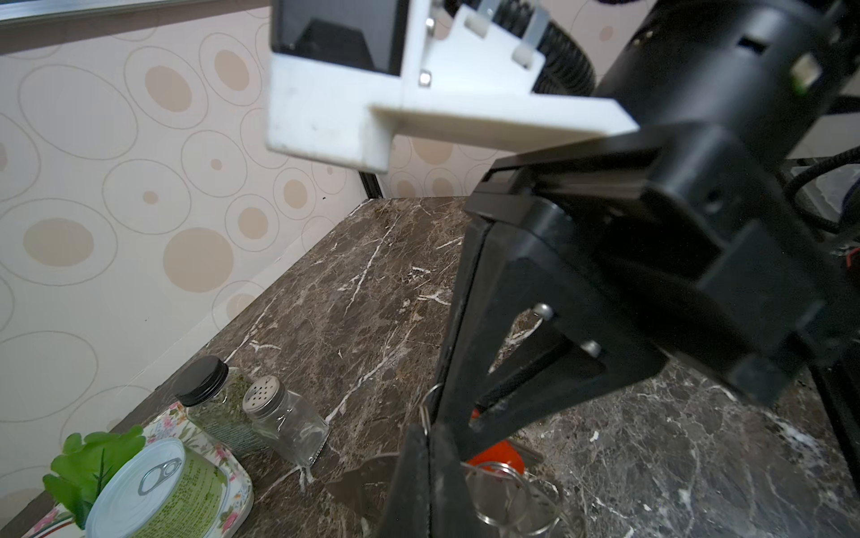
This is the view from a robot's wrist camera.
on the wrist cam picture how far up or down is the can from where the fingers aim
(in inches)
6.9 down

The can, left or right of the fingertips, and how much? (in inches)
8.3 to the left

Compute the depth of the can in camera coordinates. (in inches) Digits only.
9.5

